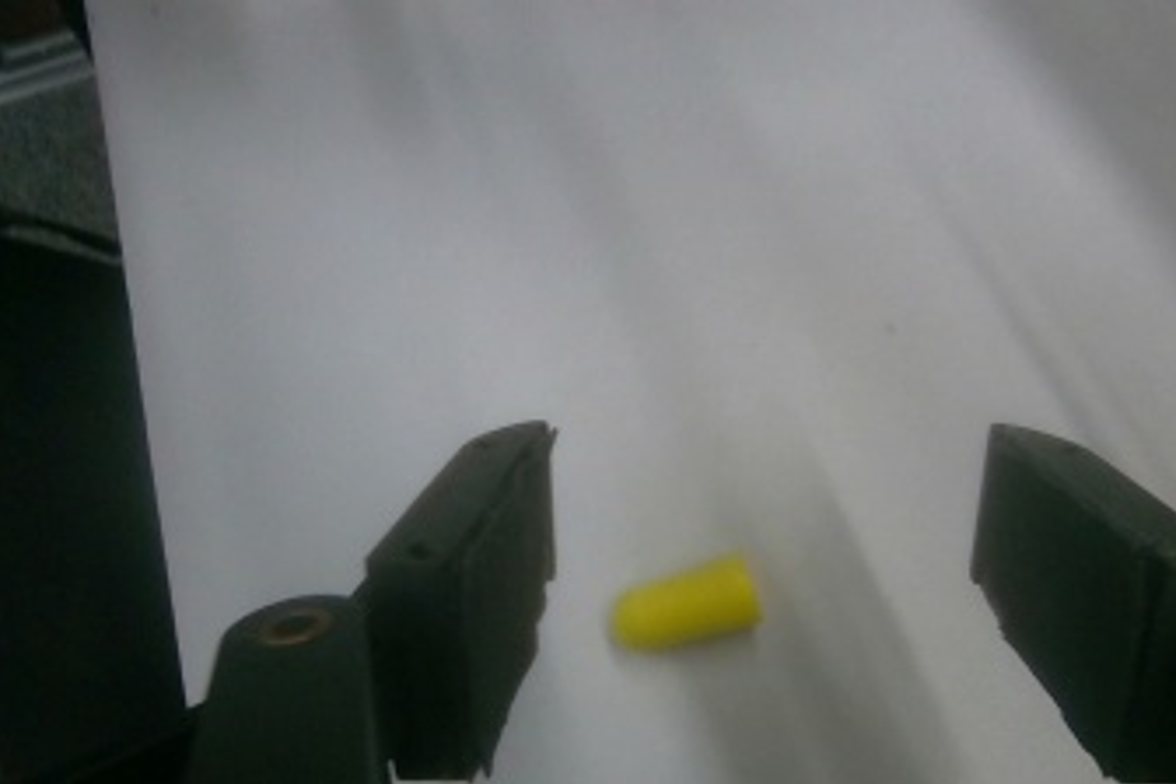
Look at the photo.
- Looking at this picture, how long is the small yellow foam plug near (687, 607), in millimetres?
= 24
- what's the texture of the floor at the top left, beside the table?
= speckled grey
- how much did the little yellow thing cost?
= i can't tell its price from the photo.
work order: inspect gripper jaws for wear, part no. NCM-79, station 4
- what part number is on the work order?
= the part number is NCM-79.
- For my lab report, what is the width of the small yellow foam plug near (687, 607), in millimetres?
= 11
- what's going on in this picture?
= a dark two-jawed gripper is open over a white surface, with a small yellow plug-shaped piece lying between its jaws.
